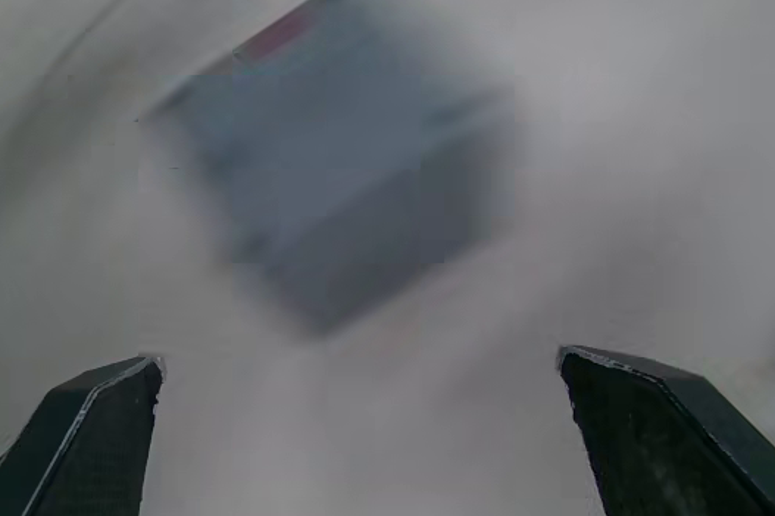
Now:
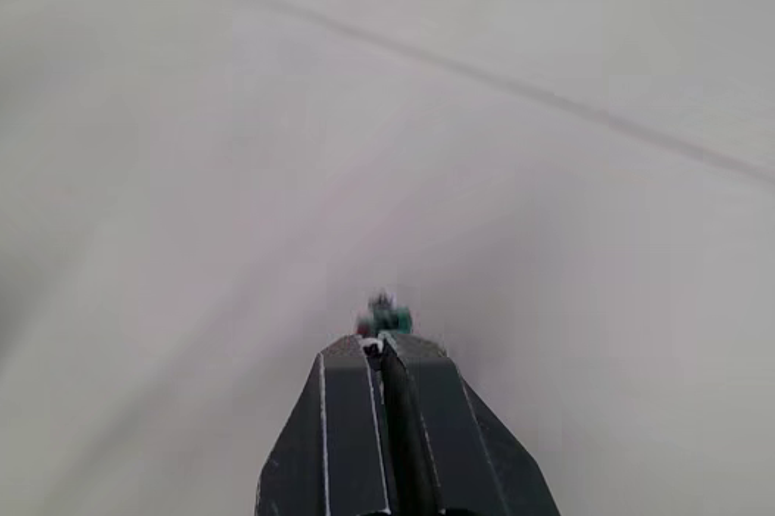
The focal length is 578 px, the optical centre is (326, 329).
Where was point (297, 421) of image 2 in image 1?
on the gripper
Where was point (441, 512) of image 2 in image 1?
on the gripper
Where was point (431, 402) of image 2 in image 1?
on the gripper
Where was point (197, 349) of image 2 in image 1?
[643, 249]
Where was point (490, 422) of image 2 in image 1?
on the gripper
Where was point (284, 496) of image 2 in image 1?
on the gripper
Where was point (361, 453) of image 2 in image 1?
on the gripper
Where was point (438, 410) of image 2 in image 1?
on the gripper
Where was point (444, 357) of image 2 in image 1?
on the gripper
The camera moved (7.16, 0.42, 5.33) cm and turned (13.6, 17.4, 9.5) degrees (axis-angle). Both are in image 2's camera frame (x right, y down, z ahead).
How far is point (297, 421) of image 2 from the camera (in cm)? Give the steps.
Same point in image 1: it moves with the camera, so can't triangulate
Estimated depth ≈ 7.1 cm
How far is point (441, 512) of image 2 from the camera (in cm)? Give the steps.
Same point in image 1: it moves with the camera, so can't triangulate
Estimated depth ≈ 5.9 cm
